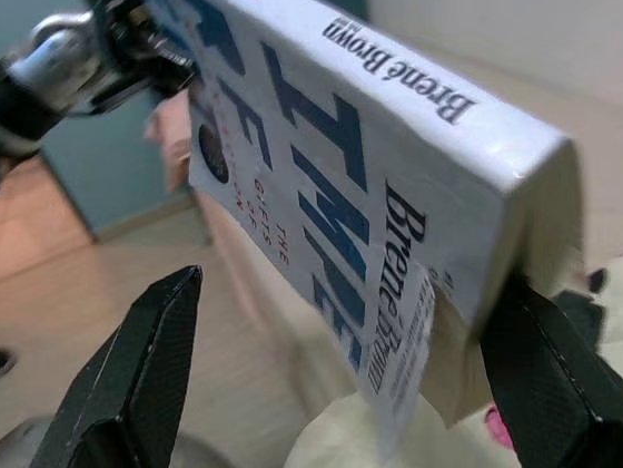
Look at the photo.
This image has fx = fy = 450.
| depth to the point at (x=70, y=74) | 31.8 centimeters |
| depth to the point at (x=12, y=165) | 35.5 centimeters |
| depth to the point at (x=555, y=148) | 6.9 centimeters |
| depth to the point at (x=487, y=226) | 7.7 centimeters |
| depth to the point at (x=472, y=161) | 7.2 centimeters |
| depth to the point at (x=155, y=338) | 7.9 centimeters |
